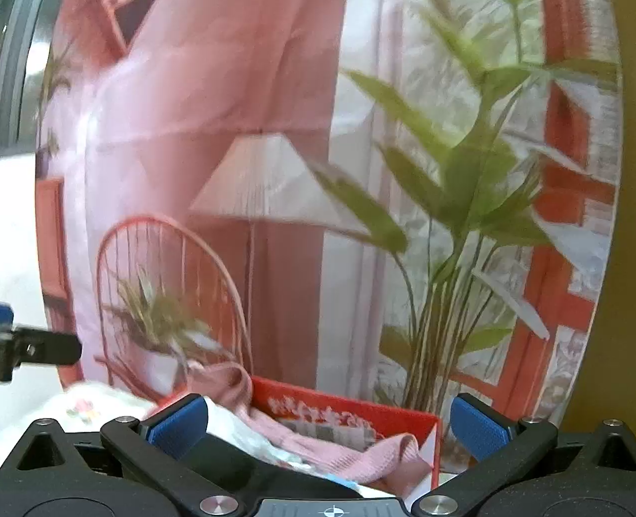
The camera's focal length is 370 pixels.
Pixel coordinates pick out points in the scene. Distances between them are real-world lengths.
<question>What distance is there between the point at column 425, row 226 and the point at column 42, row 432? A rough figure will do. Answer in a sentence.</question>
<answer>The vector from the point at column 425, row 226 to the point at column 42, row 432 has a length of 476 mm.</answer>
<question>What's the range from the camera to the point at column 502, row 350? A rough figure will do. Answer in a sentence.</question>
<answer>The camera sees the point at column 502, row 350 at a depth of 473 mm.</answer>
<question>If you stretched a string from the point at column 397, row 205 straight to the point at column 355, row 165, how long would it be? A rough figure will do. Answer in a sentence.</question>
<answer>The point at column 397, row 205 and the point at column 355, row 165 are 78 mm apart.</answer>
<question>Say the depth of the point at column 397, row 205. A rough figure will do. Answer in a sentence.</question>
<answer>The picture puts the point at column 397, row 205 at a depth of 488 mm.</answer>
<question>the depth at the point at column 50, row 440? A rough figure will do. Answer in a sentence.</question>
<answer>The distance between the lens and the point at column 50, row 440 is 65 mm.</answer>
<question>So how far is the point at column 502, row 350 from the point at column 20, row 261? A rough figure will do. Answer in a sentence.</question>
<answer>The Euclidean distance from the point at column 502, row 350 to the point at column 20, row 261 measures 1271 mm.</answer>
